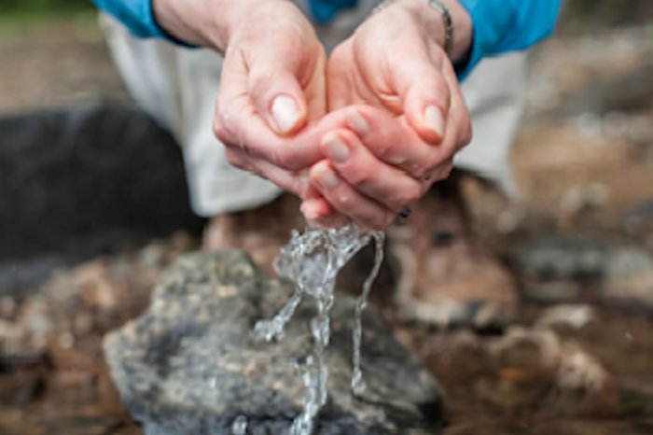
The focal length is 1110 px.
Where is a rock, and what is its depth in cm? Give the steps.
Position in the image: (566, 315)
Edge pixels: (537, 318), (593, 314)
Span in pixels = √((593 - 537)² + (318 - 314)²) = 56 px
Real span ≈ 6.0 cm
Depth = focal length × real span / span in pixels = 1110 × 6.0 / 56 = 118.9 cm
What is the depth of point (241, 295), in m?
0.932
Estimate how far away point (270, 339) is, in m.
0.908
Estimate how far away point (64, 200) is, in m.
1.429
